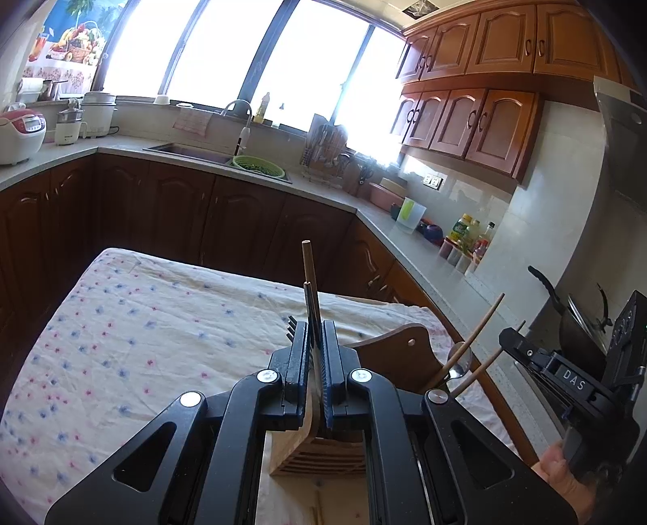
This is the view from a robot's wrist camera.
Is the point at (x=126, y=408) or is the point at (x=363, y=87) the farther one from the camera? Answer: the point at (x=363, y=87)
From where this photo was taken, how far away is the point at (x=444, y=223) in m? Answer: 1.310 m
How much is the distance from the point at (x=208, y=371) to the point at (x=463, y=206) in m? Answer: 1.421 m
